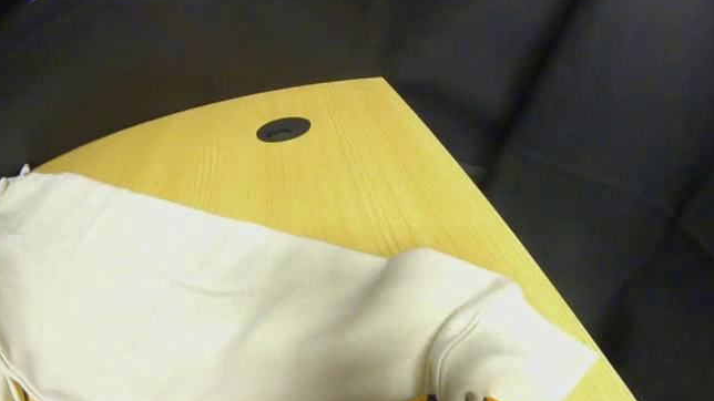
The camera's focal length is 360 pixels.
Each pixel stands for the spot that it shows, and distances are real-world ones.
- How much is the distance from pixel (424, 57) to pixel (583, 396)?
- Roughly 46.6 centimetres in a straight line.
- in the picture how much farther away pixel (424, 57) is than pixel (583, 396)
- Pixel (424, 57) sits 32.8 centimetres further back.
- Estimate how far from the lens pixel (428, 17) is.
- Roughly 40.5 centimetres from the viewpoint.
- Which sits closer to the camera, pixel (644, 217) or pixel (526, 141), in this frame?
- Pixel (644, 217), by the look of it.
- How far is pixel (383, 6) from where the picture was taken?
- 38.9 centimetres or so.
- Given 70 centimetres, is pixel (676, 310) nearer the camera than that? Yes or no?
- Yes
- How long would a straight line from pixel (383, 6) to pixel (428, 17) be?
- Approximately 6.2 centimetres.
